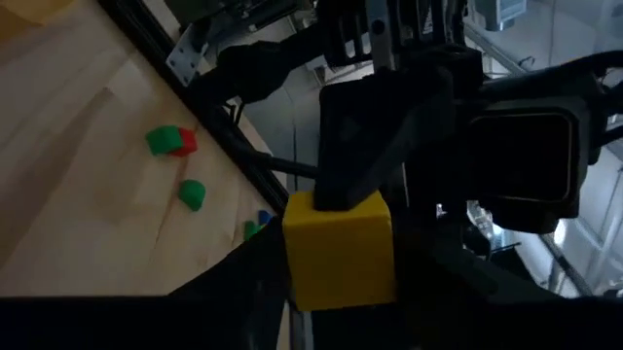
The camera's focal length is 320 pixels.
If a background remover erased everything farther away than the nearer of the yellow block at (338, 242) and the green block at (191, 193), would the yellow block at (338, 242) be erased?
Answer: No.
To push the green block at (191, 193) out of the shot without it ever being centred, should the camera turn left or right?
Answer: Right.
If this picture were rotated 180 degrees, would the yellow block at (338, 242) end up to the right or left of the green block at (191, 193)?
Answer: Left.
